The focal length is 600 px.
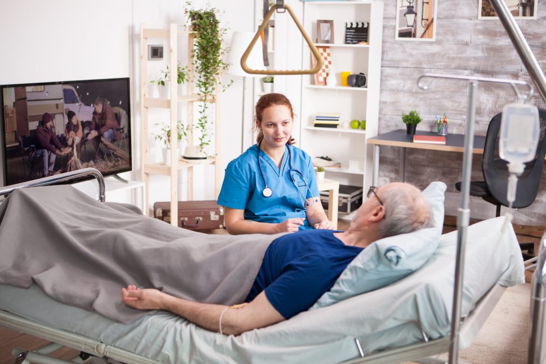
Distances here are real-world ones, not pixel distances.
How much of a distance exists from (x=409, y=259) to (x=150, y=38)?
309 centimetres

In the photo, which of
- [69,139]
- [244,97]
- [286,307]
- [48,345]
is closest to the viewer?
[286,307]

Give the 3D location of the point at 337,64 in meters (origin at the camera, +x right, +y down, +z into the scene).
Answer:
(0.55, -1.00, 5.13)

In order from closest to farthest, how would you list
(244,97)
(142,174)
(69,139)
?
1. (69,139)
2. (142,174)
3. (244,97)

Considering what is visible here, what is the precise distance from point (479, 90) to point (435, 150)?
57 centimetres

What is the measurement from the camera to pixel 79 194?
240 cm

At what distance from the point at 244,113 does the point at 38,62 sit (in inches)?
84.4

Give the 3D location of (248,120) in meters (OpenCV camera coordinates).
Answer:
(-0.21, -0.54, 5.30)

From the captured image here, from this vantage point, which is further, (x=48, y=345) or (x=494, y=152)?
(x=494, y=152)

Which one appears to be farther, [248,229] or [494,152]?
[494,152]

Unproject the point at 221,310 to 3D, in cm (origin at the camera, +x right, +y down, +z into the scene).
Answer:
(-15, 36, 168)

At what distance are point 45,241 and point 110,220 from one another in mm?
251

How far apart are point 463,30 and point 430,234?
11.4 ft

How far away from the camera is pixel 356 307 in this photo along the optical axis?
1.51 metres

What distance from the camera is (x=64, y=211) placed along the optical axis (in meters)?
2.28

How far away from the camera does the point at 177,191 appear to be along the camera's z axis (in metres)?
4.77

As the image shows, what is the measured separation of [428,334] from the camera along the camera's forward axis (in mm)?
1452

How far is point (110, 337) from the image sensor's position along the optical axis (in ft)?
5.74

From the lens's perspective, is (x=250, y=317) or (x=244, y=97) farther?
(x=244, y=97)

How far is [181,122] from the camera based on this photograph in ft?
15.2

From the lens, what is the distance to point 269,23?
508 centimetres

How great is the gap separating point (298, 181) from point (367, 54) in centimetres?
272

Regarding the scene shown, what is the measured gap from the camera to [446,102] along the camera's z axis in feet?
15.9
